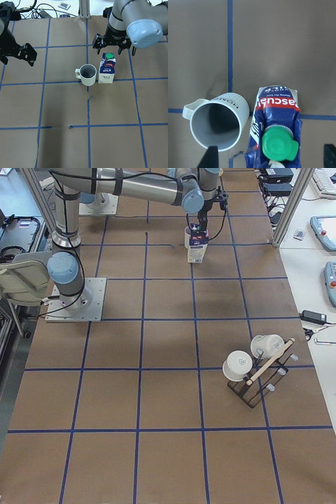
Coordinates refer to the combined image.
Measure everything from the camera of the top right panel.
1. What's the remaining forward stroke to the carton @ (276, 135) (cm)?
Around 0.6 cm forward.
2. From what the wrist cam shows, up or down to be dead-on the carton @ (276, 135)?
In the picture, up.
3. Find the left/right offset of the carton @ (276, 135) relative to the tips of the gripper. I need it in cm.
Estimate: 0.7 cm right.
